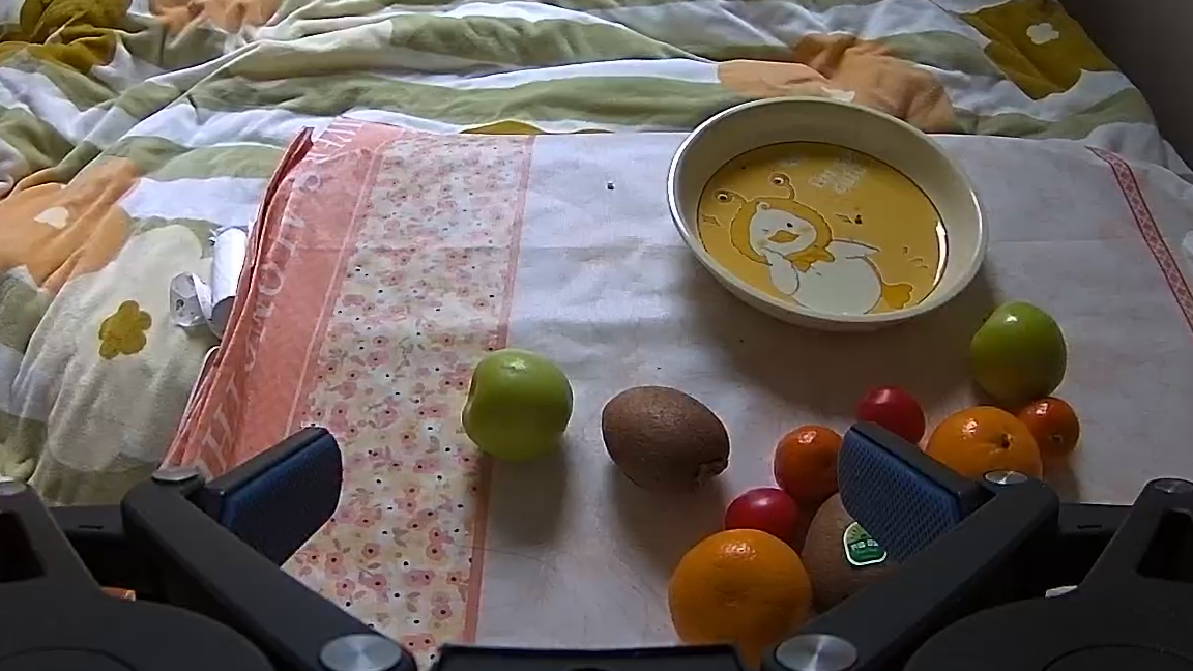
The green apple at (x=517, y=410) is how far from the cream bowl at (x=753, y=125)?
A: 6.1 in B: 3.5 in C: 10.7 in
C: 10.7 in
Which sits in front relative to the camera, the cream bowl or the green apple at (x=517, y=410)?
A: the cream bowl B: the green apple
B: the green apple
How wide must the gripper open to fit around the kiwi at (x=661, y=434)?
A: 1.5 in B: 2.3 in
B: 2.3 in
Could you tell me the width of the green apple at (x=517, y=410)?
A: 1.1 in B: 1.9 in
B: 1.9 in
